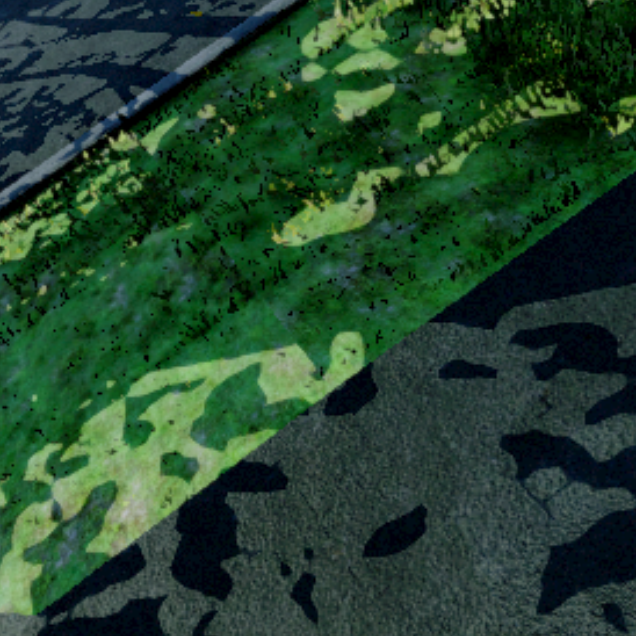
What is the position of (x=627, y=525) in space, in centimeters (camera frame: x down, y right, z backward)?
(54, 81, -183)

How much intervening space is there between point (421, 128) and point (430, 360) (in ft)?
4.15

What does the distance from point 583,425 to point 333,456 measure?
0.78m

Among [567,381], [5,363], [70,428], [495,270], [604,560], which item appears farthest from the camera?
[5,363]

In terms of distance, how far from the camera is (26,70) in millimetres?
5847

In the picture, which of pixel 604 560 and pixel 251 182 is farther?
pixel 251 182

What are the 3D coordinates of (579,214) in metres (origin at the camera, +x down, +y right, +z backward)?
(-0.36, 0.94, -2.59)

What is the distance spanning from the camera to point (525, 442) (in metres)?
2.10

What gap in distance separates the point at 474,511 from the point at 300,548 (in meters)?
0.54

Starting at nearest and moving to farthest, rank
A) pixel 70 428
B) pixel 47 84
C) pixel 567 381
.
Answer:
pixel 567 381
pixel 70 428
pixel 47 84

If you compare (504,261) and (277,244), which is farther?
(277,244)

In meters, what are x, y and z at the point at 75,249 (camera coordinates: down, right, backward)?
(-0.33, -1.21, -3.94)

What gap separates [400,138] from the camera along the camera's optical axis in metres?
3.34

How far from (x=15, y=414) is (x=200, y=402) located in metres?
0.96

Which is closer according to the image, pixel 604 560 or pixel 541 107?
pixel 604 560

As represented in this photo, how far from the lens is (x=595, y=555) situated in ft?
5.95

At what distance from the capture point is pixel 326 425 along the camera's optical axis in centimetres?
243

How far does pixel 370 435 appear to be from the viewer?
2336 millimetres

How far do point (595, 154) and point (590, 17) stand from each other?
3.18 feet

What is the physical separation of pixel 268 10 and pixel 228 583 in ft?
12.5

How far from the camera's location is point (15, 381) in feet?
11.1

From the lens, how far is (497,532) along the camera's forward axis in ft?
6.42

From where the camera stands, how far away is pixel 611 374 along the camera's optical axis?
2.13 metres
